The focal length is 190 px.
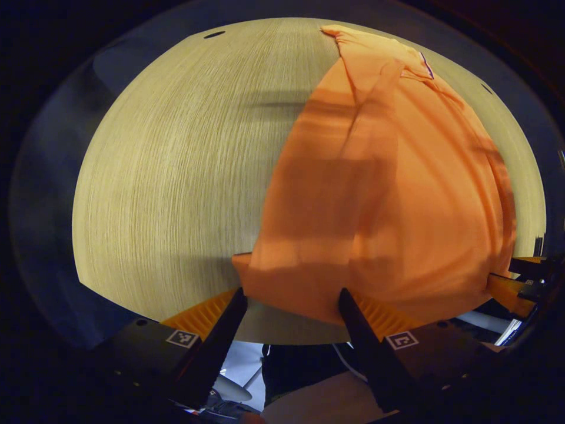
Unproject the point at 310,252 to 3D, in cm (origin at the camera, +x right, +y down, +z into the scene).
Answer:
(2.3, 3.9, 15.2)

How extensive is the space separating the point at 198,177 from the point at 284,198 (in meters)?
0.086

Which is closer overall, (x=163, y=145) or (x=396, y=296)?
(x=396, y=296)

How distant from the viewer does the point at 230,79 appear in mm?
178

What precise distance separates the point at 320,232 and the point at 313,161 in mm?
72

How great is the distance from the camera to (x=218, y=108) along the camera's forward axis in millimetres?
174

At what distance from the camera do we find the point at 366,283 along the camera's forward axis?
0.145 m

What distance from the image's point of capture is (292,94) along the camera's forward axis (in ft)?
0.563

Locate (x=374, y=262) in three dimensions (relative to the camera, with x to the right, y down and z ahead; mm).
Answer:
(81, 51, 147)

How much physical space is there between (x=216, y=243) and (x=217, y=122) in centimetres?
14.1

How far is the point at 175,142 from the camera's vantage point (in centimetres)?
17.2

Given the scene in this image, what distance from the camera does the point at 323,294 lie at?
145 millimetres

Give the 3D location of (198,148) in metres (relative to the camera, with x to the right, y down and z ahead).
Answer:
(-0.087, -0.073, 0.170)

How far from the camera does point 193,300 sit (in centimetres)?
15.4

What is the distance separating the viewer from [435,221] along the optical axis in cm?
14.5

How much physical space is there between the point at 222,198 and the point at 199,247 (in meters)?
0.056

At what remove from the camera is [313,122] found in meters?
0.166

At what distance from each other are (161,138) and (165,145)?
0.057 feet

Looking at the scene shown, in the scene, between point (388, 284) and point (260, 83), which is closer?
point (388, 284)

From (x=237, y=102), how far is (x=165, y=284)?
9.30 inches
